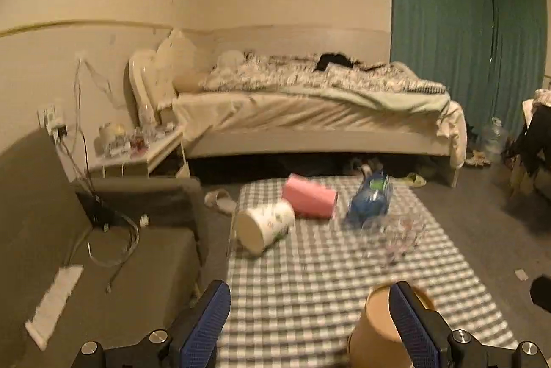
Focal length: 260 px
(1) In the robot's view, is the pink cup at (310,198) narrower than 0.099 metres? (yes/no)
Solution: yes
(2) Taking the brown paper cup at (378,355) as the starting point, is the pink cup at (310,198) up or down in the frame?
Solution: up
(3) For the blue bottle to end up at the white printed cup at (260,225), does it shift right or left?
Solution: left
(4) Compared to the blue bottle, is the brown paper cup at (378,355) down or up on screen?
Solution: down
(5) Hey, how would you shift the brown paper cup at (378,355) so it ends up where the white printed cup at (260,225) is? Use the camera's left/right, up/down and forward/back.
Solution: left: 0.136 metres, then up: 0.121 metres, then forward: 0.152 metres
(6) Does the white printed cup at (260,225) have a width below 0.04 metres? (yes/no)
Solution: no
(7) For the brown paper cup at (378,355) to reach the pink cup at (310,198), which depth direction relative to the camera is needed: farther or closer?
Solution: farther
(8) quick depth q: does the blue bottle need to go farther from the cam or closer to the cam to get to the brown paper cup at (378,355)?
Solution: closer
